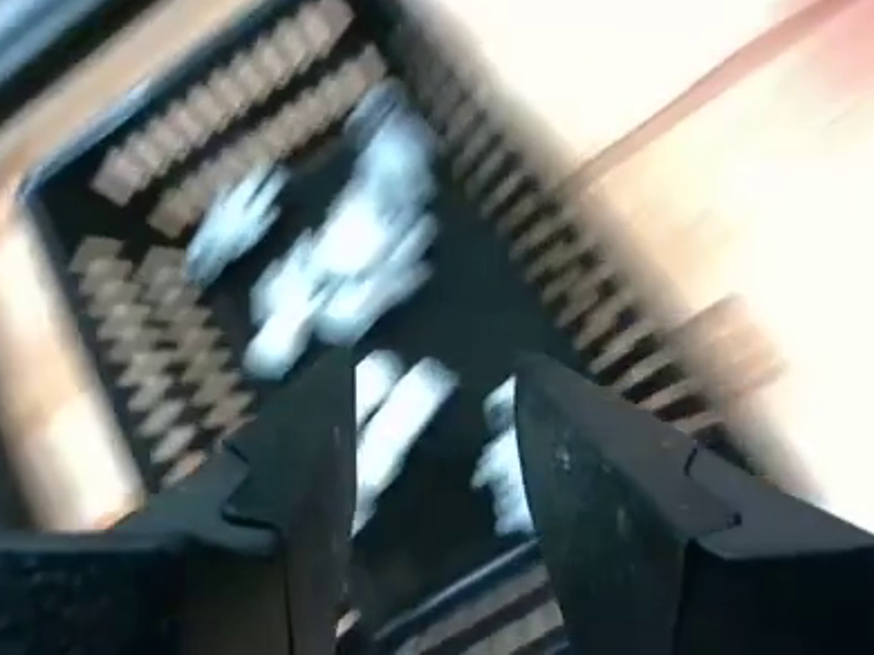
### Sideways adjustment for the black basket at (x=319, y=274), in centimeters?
left: 2.5 centimeters

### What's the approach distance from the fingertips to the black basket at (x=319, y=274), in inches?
3.5 inches

